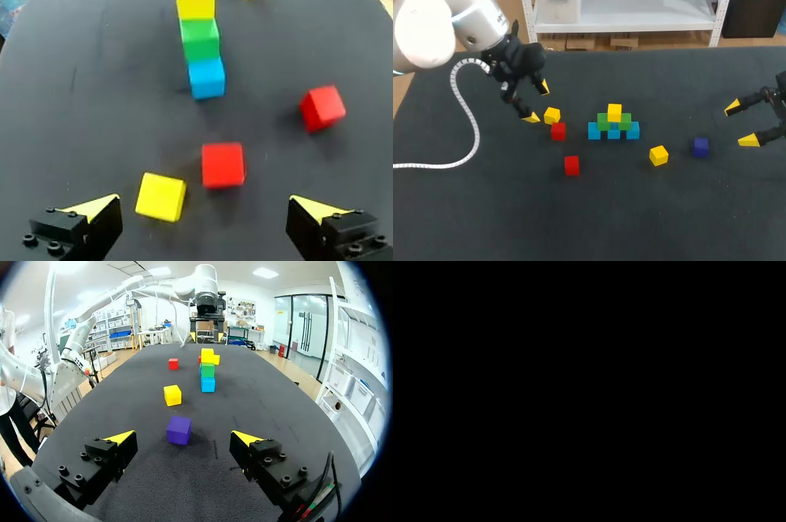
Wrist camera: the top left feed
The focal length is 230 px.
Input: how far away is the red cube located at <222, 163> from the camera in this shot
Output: About 0.17 m
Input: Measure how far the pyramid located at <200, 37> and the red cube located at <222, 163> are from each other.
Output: About 0.10 m
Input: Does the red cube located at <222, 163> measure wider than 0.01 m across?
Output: Yes
